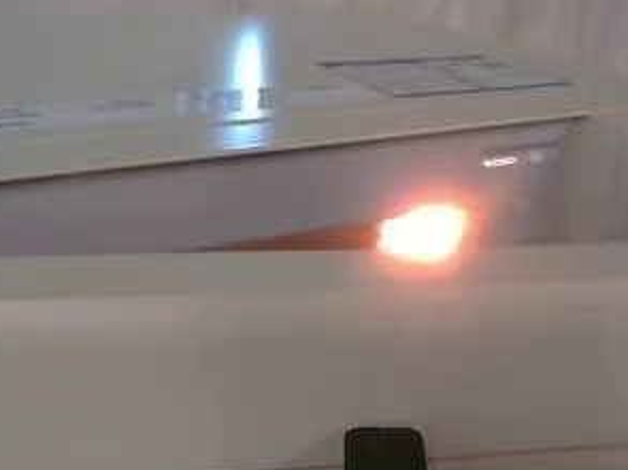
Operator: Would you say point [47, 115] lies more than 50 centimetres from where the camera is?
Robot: nope
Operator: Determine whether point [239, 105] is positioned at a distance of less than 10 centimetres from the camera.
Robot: nope
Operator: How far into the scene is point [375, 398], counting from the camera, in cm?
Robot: 17.5 centimetres
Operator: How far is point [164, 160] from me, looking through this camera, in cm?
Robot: 22.7 centimetres
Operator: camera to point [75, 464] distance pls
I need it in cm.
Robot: 17.1 centimetres
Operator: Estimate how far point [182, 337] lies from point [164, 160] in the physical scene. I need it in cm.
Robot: 7.3 centimetres
